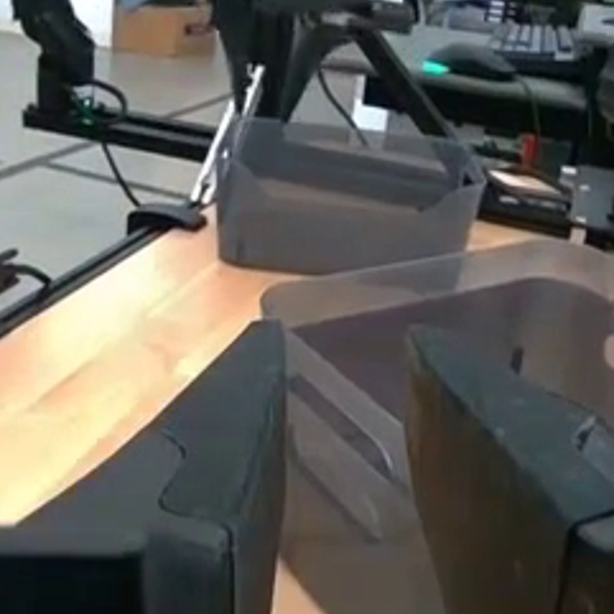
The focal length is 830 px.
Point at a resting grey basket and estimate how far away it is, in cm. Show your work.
Position in the image: (335, 205)
Edges: (219, 190), (475, 216)
Span in the image = sqrt((475 - 219)^2 + (216 - 190)^2) = 257 px
Physical span ≈ 18.7 cm
Depth = focal length * physical span / span in the image = 830 * 18.7 / 257 = 60.4 cm
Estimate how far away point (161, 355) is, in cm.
47.5
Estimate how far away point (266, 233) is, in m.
0.61
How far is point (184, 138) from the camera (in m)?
0.88
